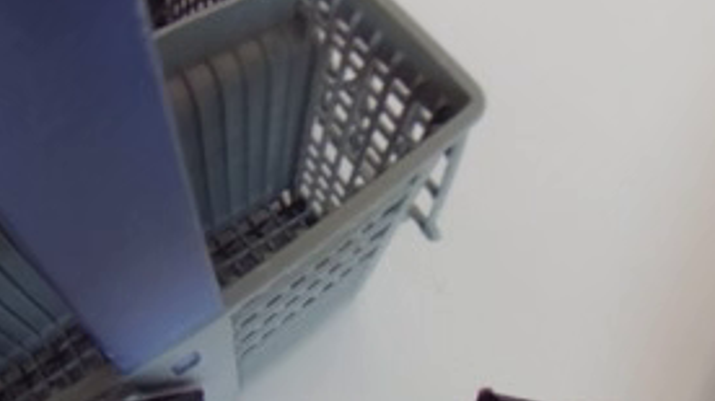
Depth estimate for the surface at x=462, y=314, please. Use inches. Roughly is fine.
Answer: 9 inches
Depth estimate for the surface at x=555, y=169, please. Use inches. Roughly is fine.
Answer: 10 inches
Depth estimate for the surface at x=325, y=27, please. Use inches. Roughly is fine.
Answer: 6 inches
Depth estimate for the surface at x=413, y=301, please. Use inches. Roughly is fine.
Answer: 9 inches
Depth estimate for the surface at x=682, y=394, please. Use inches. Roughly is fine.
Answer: 9 inches
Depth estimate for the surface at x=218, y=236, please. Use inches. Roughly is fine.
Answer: 8 inches
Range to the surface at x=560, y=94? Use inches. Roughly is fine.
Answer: 11 inches
